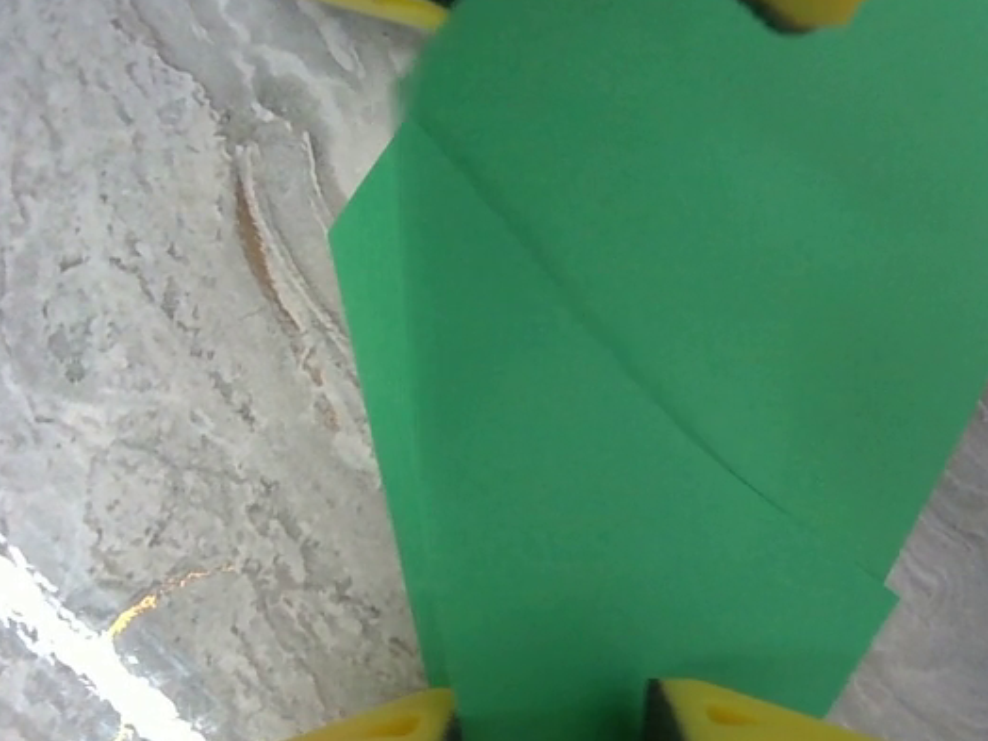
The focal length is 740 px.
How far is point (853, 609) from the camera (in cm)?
10.6
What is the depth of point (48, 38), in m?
0.10
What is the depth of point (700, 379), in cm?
10.6
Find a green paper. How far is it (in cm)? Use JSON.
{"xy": [689, 270], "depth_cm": 10.8}
